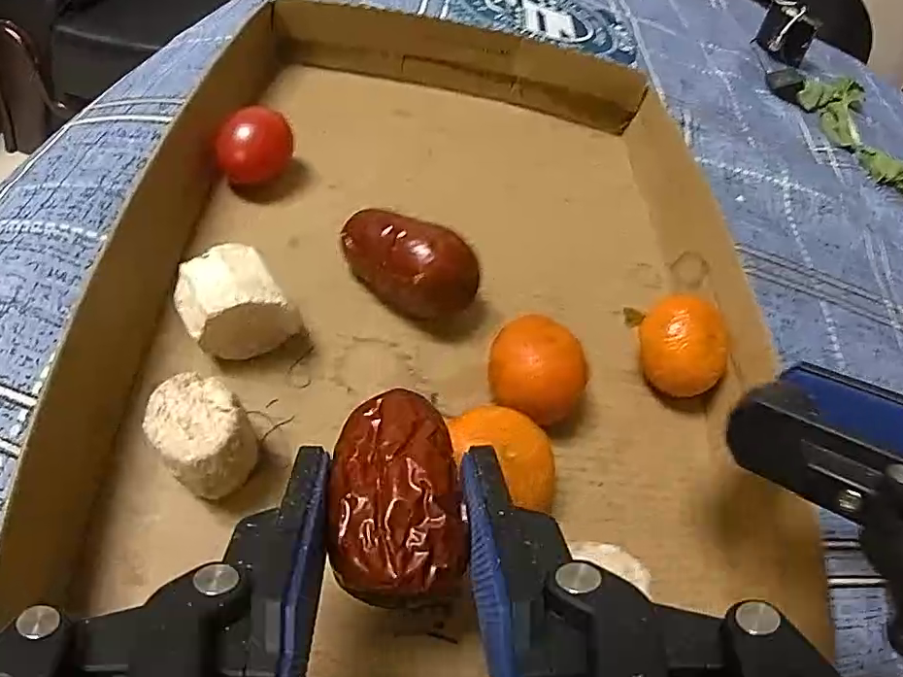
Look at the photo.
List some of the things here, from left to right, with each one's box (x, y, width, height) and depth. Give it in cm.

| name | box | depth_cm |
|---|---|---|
| white yam piece | [143, 373, 116, 127] | 13.0 |
| white yam piece | [174, 243, 129, 117] | 15.7 |
| red cherry tomato | [215, 106, 79, 80] | 20.8 |
| brown sausage | [328, 389, 140, 217] | 9.9 |
| brown sausage | [341, 209, 139, 112] | 17.9 |
| white yam piece | [569, 542, 84, 59] | 13.7 |

